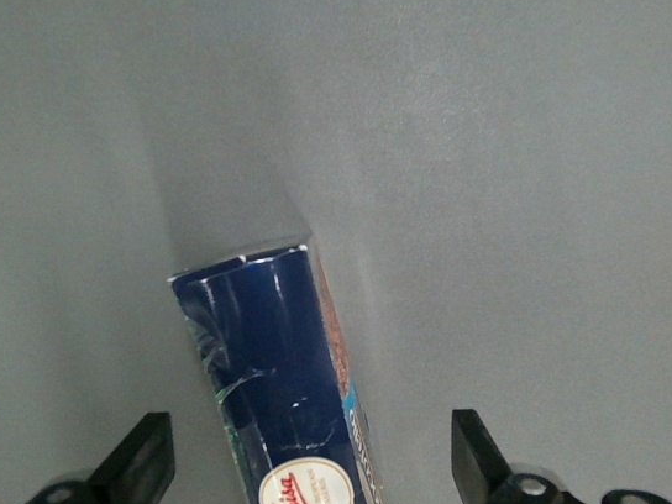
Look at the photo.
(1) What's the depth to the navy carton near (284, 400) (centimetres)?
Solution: It's about 16.2 centimetres away.
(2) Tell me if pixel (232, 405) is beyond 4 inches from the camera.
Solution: Yes
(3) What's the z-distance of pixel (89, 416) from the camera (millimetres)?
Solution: Maybe 248 millimetres.
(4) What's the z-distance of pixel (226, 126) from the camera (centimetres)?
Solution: Around 23.9 centimetres.
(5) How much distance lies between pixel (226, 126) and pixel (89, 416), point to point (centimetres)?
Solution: The distance is about 16.6 centimetres.
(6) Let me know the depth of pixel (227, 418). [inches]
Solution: Close to 6.6 inches.
